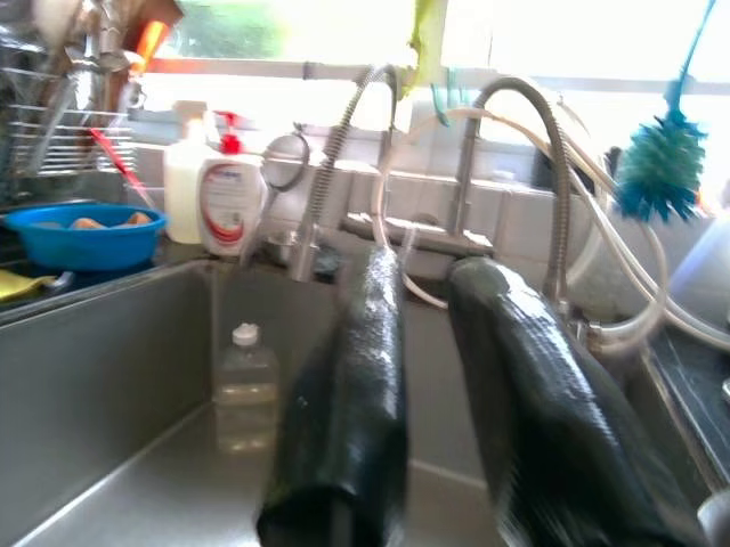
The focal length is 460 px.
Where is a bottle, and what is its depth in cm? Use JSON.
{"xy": [246, 370], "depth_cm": 55.9}
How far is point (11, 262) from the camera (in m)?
0.52
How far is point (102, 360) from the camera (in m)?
0.48
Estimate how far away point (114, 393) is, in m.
0.51
